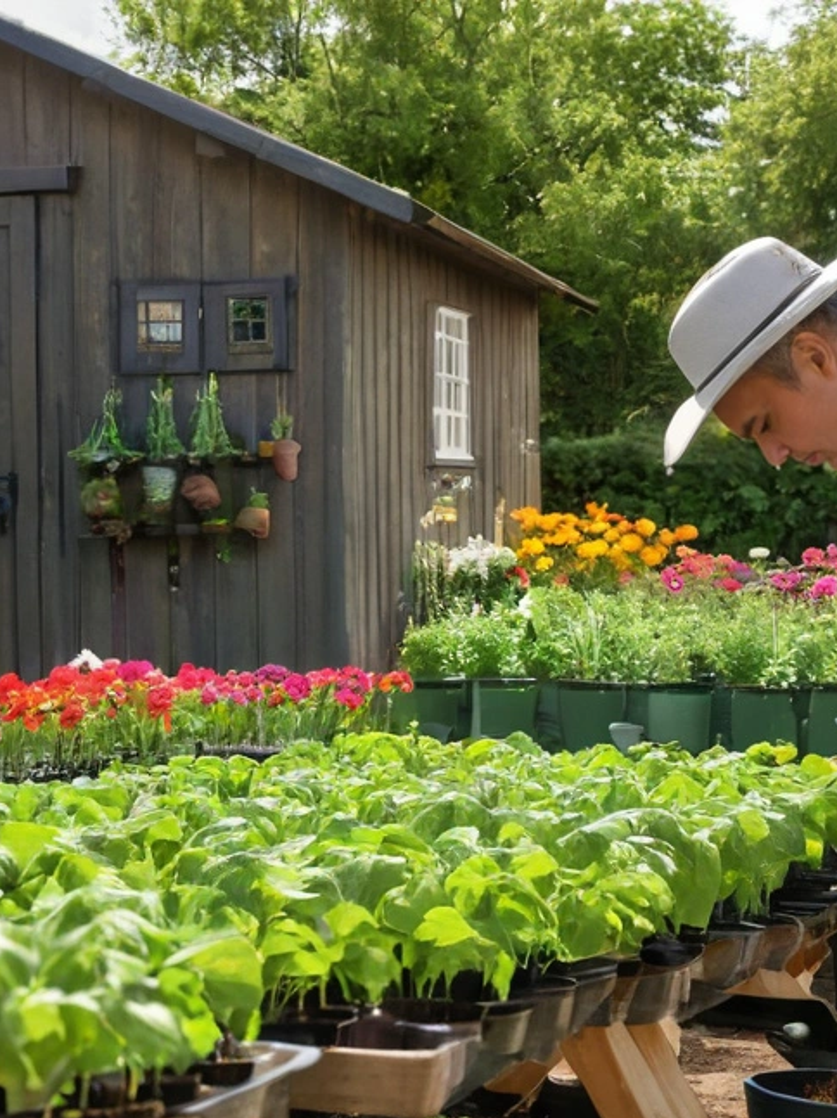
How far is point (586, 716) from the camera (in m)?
6.914
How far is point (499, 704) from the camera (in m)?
7.070
